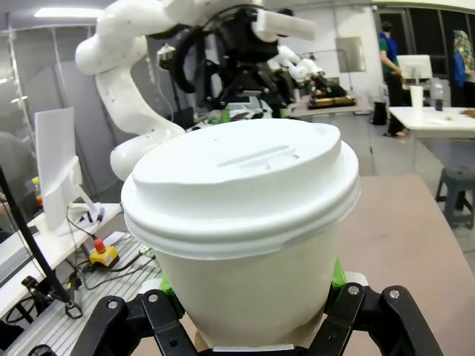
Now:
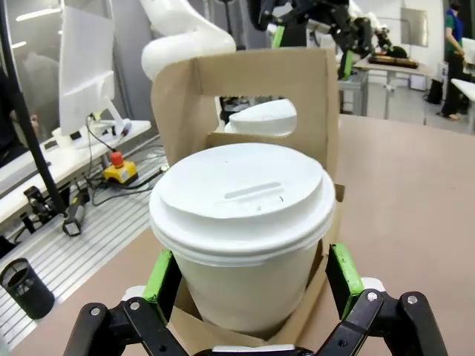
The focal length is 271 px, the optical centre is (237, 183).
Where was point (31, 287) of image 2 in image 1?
out of view
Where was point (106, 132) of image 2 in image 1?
[82, 218]
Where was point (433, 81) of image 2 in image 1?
[375, 103]
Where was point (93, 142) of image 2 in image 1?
[73, 229]
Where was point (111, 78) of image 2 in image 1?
[77, 164]
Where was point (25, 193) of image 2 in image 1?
[23, 283]
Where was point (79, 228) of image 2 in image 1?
[80, 310]
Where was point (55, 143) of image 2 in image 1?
[36, 229]
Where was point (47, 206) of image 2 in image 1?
[48, 295]
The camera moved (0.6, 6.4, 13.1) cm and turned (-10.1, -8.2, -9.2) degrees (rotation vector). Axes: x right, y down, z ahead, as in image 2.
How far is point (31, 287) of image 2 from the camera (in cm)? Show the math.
Same point in image 1: out of view, so can't triangulate
Depth ≈ 37.0 cm
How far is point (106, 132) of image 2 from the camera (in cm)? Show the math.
Same point in image 1: (82, 218)
Lens distortion: too large to triangulate
Depth ≈ 91.2 cm
